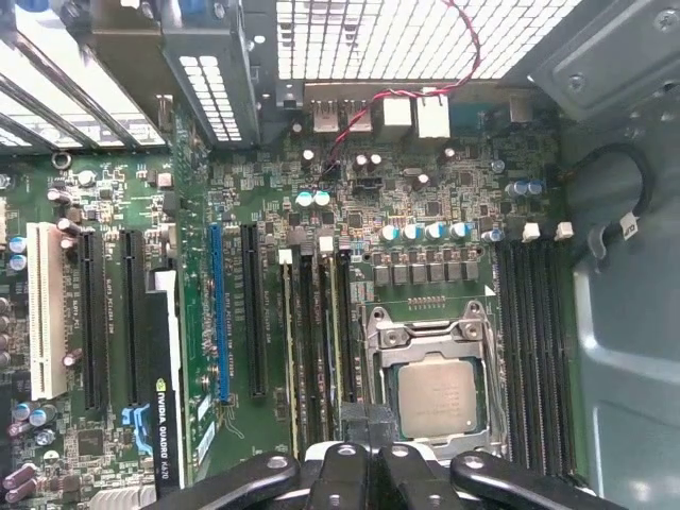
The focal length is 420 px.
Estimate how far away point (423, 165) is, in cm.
24.3
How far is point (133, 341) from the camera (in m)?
0.21
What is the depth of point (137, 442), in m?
0.20
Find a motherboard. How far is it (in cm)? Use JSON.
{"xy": [206, 308], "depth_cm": 19.3}
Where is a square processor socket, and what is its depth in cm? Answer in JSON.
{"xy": [438, 392], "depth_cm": 22.9}
